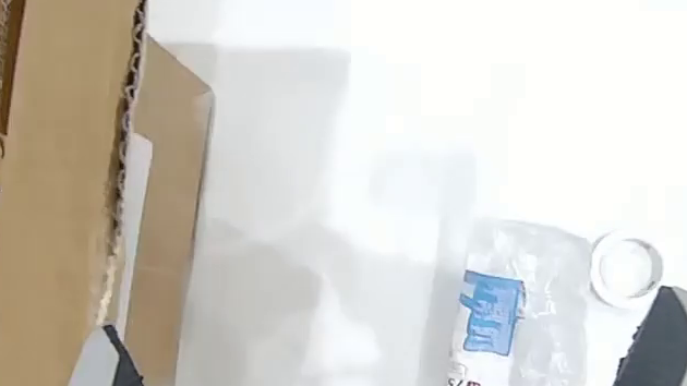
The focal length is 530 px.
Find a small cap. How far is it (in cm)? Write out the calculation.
Pixel: (627, 267)
Endpoints: (617, 307), (633, 237)
Span in the image = sqrt((633 - 617)**2 + (307 - 237)**2) = 72 px
Actual span ~ 4.5 cm
Distance = focal length * actual span / span in the image = 530 * 4.5 / 72 = 33.1 cm
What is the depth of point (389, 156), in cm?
34.2
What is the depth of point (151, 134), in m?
0.276
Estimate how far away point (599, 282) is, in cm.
32.6
